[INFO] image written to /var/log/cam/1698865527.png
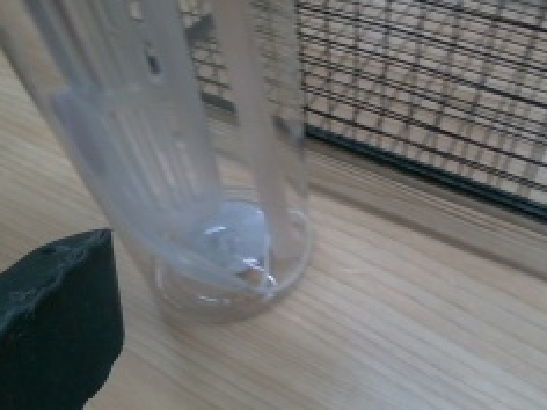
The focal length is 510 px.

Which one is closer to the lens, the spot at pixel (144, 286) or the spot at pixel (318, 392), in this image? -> the spot at pixel (318, 392)
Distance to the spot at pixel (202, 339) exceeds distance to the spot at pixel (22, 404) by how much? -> around 5.1 inches
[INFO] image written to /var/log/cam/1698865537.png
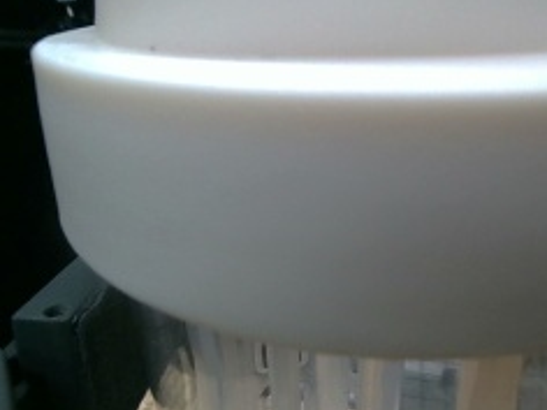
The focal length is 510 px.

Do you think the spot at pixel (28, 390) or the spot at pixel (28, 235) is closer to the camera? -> the spot at pixel (28, 390)
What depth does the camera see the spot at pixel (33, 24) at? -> around 49.9 inches
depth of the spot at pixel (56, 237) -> around 52.6 inches
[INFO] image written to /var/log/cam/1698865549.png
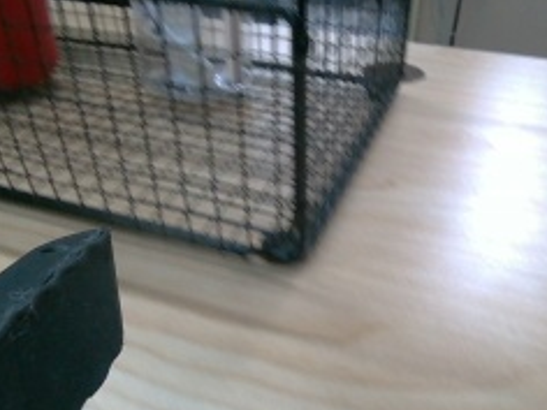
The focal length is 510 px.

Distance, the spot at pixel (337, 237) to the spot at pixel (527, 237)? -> around 3.4 inches
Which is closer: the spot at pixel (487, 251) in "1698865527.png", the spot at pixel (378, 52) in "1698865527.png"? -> the spot at pixel (487, 251) in "1698865527.png"
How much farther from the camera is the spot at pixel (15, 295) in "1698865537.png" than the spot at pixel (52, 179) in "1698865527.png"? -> 38.7 inches
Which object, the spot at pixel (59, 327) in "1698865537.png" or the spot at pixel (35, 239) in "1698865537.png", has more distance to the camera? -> the spot at pixel (35, 239) in "1698865537.png"
